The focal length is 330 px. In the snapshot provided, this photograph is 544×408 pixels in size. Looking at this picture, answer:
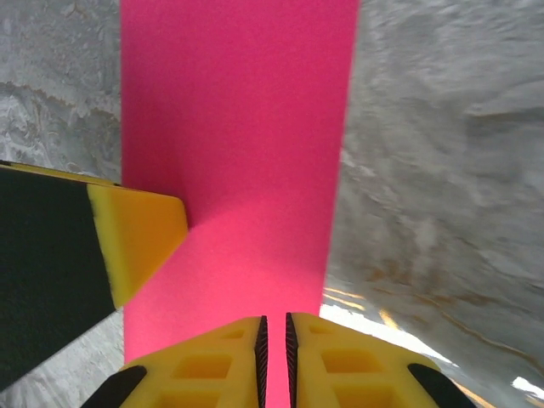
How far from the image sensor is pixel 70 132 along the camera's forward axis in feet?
0.634

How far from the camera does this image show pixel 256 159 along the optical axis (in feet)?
0.381

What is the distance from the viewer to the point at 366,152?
0.097 meters

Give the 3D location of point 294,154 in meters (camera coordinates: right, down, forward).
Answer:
(0.007, -0.016, 0.109)

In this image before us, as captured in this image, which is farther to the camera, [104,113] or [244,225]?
[104,113]

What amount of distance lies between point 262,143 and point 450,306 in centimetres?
7.5

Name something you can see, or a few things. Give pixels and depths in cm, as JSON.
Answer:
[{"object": "paper", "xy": [239, 127], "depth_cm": 11.7}]

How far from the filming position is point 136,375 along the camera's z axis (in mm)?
61

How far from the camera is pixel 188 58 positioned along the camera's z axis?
0.122 m

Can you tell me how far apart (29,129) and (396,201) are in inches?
9.71

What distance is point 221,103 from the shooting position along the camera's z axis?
4.68 inches

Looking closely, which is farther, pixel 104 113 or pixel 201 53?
pixel 104 113

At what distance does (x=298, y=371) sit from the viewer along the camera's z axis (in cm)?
6.5

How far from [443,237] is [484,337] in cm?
2.8

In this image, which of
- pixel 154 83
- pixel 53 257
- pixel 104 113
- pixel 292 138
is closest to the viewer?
pixel 53 257

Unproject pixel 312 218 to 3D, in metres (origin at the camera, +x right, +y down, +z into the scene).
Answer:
(0.013, 0.005, 0.110)

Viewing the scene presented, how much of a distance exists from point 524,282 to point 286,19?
3.85 inches

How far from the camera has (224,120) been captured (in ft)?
0.391
